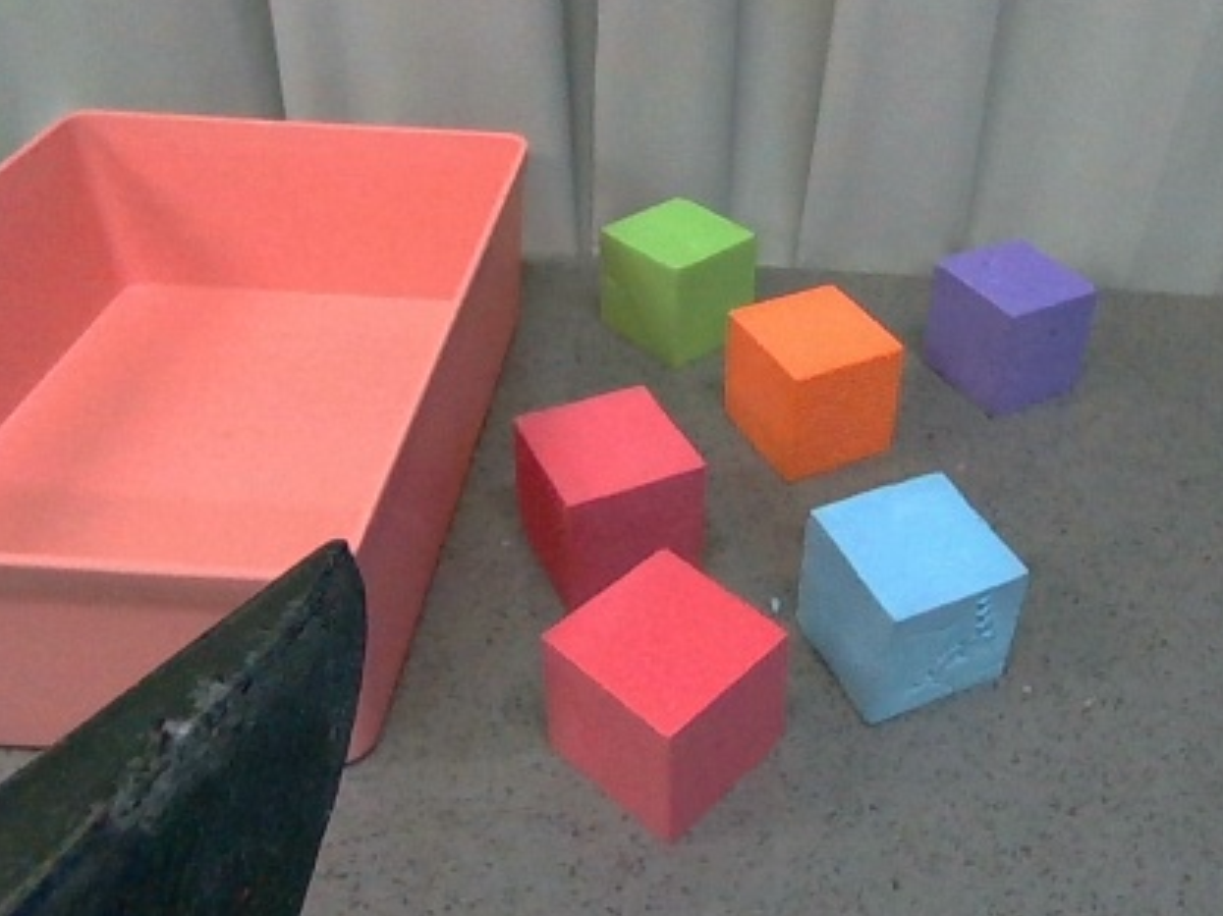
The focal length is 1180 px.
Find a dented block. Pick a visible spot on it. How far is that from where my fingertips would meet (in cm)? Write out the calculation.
Where the fingertips would meet: pixel (857, 587), depth ≈ 10.2 cm
Dented block: pixel (664, 673), depth ≈ 37.5 cm
Forward = object depth − fingertip depth = 37.5 − 10.2 = 27.3 cm
Right of the fingertips ≈ -3.4 cm
Down from the fingertips ≈ 7.7 cm
Distance = √(forward² + right² + down²) = √(27.3² + (-3.4)² + 7.7²) = 28.6 cm
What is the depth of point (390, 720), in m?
0.425
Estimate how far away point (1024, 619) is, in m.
0.486
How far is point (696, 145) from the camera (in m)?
0.683
